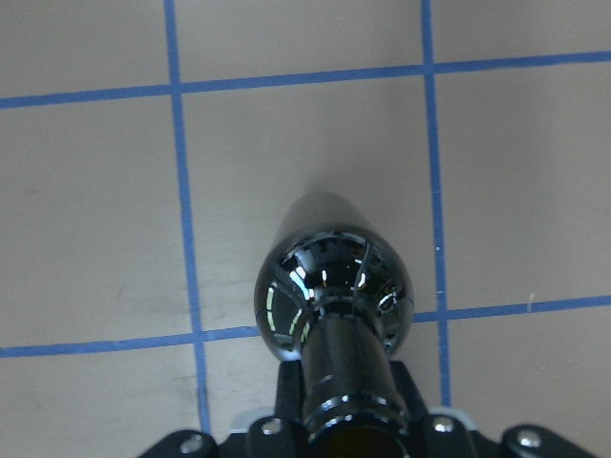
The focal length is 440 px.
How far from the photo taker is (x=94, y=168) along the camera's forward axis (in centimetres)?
41.9

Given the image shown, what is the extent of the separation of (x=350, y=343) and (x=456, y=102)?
353mm

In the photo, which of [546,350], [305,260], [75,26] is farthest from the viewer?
[546,350]

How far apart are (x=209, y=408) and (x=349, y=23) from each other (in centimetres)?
39.7

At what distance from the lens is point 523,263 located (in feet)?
1.42

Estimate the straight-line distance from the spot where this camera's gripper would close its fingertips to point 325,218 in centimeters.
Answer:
8.3

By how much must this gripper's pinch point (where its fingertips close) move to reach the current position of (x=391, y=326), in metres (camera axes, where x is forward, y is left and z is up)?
(0.017, -0.021, 0.019)

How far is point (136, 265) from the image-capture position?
0.43m

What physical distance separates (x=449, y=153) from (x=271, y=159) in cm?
17.1

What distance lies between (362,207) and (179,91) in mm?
206

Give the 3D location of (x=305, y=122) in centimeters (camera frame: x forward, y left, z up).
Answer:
(42.1, 0.4, 10.1)

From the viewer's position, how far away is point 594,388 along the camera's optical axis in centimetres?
44.4

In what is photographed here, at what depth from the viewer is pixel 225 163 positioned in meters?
0.42

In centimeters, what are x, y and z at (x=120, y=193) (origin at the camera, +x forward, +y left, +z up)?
(42.1, 18.0, 3.3)

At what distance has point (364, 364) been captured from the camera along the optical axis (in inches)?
4.81

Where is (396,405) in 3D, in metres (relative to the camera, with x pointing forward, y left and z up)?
(0.112, -0.022, -0.045)

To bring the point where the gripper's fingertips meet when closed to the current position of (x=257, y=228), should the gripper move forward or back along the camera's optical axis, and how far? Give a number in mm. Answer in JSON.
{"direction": "forward", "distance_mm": 266}

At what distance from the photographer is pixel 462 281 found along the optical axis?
434mm

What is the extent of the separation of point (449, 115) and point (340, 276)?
12.12 inches

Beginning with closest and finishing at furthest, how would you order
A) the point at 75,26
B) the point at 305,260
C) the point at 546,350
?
the point at 305,260 → the point at 75,26 → the point at 546,350

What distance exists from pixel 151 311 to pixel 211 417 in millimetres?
121

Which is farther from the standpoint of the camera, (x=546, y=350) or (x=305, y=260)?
(x=546, y=350)

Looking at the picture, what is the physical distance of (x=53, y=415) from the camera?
0.43m

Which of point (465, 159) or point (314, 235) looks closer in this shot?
point (314, 235)

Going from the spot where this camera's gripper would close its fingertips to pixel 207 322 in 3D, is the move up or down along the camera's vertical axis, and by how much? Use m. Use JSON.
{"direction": "down", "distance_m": 0.034}

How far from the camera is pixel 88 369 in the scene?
0.43m
